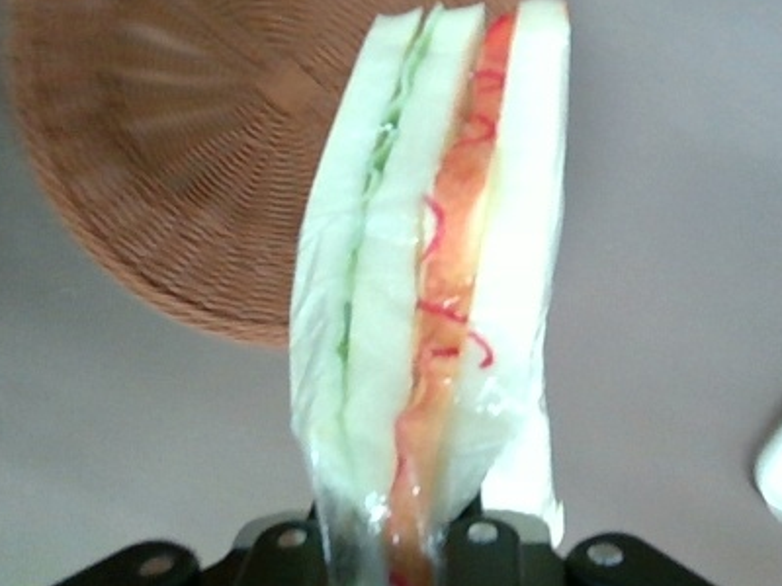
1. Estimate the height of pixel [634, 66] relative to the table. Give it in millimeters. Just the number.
0
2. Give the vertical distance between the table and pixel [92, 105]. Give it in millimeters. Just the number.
23
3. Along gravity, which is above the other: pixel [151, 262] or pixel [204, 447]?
pixel [151, 262]
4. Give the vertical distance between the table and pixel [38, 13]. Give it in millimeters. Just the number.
46
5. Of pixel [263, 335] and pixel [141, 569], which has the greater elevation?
pixel [141, 569]
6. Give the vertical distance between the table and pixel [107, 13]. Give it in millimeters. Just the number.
21
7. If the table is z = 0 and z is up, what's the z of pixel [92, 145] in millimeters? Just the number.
28
